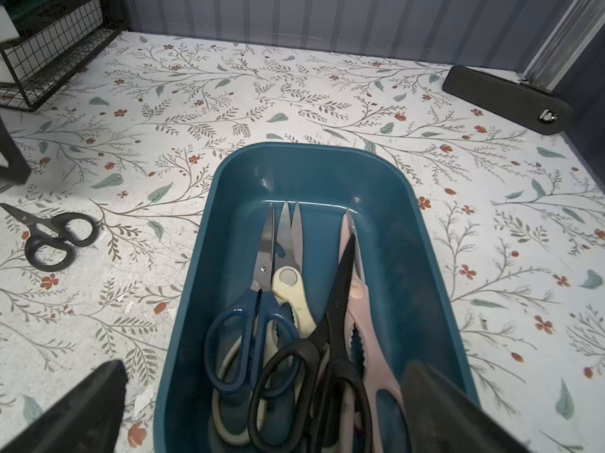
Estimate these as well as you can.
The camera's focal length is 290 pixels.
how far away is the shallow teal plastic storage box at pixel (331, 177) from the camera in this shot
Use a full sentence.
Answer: The depth of the shallow teal plastic storage box is 28.6 cm.
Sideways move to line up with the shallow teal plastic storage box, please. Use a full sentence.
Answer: For the fingers to line up with the shallow teal plastic storage box, the hand should shift 5.9 cm right.
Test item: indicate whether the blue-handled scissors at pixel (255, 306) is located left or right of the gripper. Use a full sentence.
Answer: Measured against the claw, the blue-handled scissors at pixel (255, 306) lie left.
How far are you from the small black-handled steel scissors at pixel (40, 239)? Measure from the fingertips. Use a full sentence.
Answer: The gap from the gripper tips to the small black-handled steel scissors at pixel (40, 239) is around 28.5 cm.
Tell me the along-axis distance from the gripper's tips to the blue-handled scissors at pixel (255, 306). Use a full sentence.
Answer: The blue-handled scissors at pixel (255, 306) lie ahead of the gripper tips, along the gripper axis, by 10.9 cm.
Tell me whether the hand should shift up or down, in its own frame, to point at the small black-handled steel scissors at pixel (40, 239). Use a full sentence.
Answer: To aim directly at the small black-handled steel scissors at pixel (40, 239), the end effector must shift, in its own frame, down.
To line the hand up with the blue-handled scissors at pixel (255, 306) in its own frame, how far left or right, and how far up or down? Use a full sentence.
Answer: The sideways and vertical offset from the gripper's axis to the blue-handled scissors at pixel (255, 306) is 1.1 cm left and 7.6 cm down.
